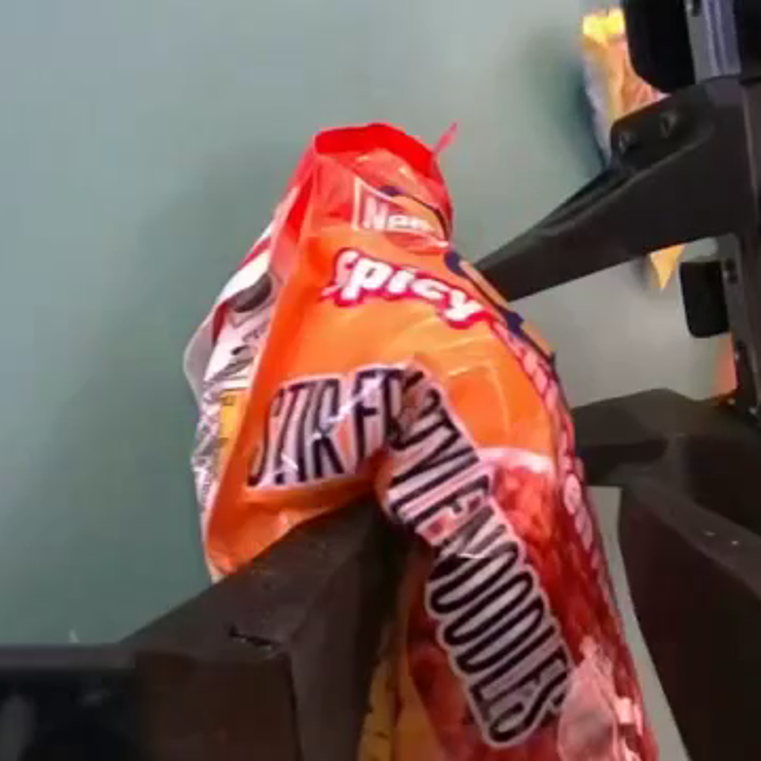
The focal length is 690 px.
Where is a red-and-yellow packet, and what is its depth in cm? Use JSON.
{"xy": [370, 373], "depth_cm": 8.1}
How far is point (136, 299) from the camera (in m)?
0.098
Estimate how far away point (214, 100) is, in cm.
11.3
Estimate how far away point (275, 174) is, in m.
0.122
